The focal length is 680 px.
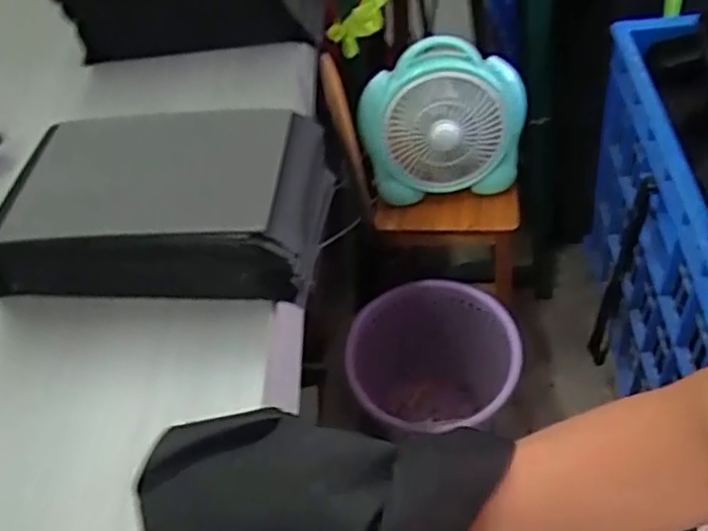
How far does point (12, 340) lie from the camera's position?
1.985ft

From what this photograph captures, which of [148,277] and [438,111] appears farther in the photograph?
[438,111]

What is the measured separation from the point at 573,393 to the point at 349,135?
651 mm

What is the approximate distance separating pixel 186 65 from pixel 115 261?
380 millimetres

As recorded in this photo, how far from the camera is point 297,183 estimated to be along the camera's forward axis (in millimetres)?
601

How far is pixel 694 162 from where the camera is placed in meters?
0.813

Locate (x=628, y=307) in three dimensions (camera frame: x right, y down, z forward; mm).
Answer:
(455, 69, 1094)

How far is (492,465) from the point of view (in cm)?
34.8

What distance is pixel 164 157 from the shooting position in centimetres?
58.6

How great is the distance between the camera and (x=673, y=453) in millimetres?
361

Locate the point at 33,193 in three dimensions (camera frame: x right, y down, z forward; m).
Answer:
(-0.265, -0.060, 0.579)

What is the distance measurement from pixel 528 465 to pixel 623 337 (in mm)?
861

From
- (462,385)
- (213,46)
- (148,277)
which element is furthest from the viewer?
(462,385)

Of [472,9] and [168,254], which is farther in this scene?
[472,9]

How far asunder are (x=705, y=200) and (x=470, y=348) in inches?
19.69

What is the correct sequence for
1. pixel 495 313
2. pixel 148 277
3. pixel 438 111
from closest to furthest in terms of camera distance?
pixel 148 277 → pixel 438 111 → pixel 495 313

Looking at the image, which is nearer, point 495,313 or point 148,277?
point 148,277

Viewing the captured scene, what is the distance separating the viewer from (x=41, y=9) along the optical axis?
832 millimetres

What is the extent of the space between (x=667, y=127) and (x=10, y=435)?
2.663 ft

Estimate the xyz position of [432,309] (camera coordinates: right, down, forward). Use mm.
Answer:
(130, 73, 1111)

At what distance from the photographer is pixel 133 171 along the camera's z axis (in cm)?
58.3

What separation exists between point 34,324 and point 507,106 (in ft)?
2.234

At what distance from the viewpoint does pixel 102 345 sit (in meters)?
0.591
